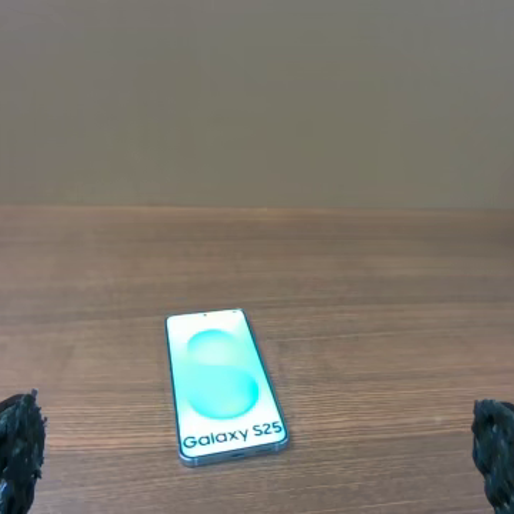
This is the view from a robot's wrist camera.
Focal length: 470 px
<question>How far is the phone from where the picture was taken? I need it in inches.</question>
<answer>11.9 inches</answer>
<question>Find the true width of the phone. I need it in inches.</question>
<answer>2.7 inches</answer>
